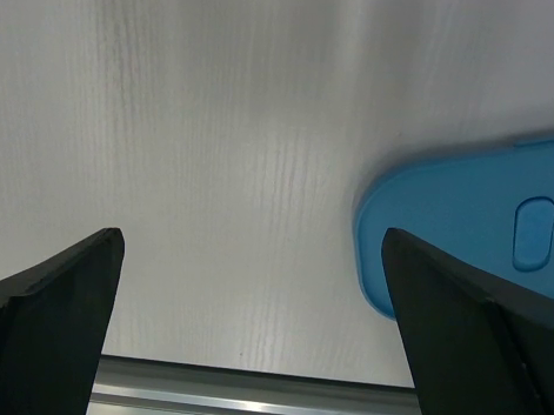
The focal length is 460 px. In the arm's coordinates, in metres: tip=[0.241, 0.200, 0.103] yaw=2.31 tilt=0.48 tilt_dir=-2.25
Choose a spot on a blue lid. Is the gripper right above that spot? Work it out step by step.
Blue lid: pixel (532, 213)
Going straight down, the gripper lands at: (266, 148)
Gap right in the picture ≈ 0.137 m
Gap up in the picture ≈ -0.032 m
Picture right, in the arm's axes = (cos(yaw), sin(yaw)) = (cos(2.31), sin(2.31)) = (-0.674, 0.739)
Picture up, in the arm's axes = (-sin(yaw), cos(yaw)) = (-0.739, -0.674)
Move = gap right × picture right + gap up × picture up = 0.137 × (-0.674, 0.739) + (-0.032) × (-0.739, -0.674) = (-0.069, 0.123) m
New position = tip + move = (0.241, 0.200) + (-0.069, 0.123) = (0.172, 0.323) m
Distance to move = √((-0.069)² + 0.123²) = 0.141 m
Lined up (within 0.02 m)? 0.141 ≥ 0.02, so no
